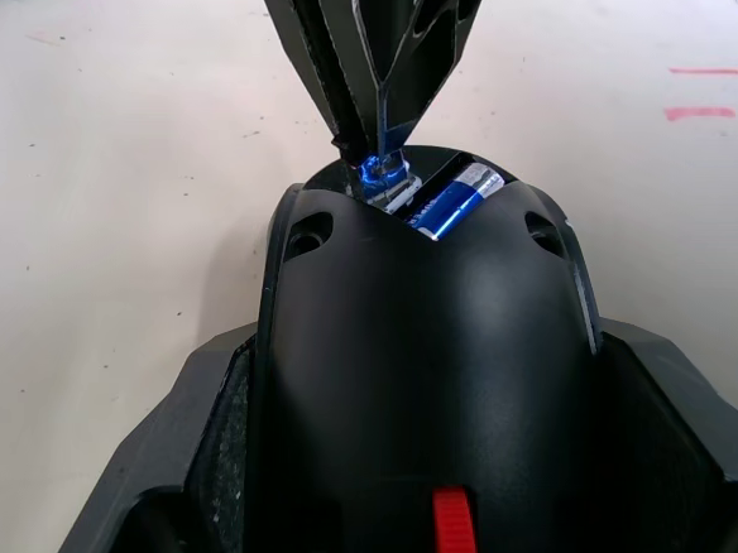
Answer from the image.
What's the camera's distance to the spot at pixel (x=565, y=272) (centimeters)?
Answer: 9.0 centimeters
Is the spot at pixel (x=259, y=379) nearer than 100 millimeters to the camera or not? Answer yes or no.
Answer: yes
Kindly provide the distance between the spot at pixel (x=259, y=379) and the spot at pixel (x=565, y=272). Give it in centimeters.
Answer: 5.6 centimeters
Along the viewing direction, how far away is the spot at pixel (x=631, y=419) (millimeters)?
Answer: 74 millimeters
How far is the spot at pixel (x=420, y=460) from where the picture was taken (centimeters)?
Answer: 7.0 centimeters
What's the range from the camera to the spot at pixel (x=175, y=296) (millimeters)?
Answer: 111 millimeters
